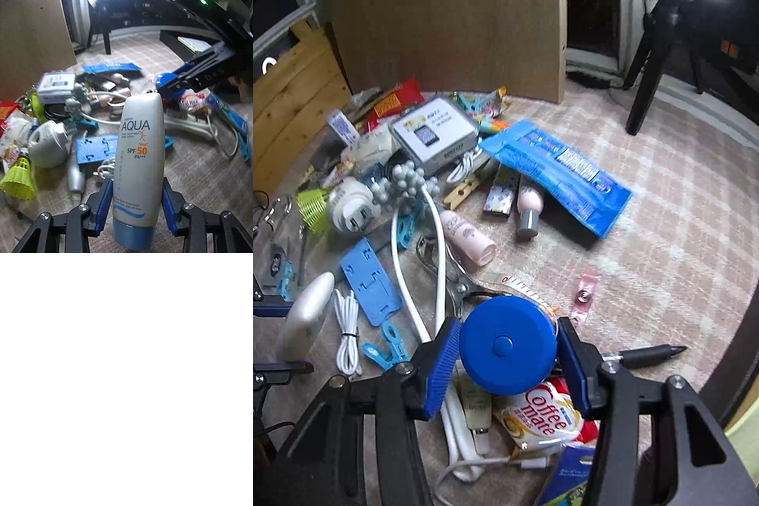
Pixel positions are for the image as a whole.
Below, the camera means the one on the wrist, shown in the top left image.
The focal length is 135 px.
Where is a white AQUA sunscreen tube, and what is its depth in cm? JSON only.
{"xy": [140, 159], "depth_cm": 9.7}
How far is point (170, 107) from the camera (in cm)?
21.9
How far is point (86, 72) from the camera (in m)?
0.212
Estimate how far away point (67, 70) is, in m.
0.278
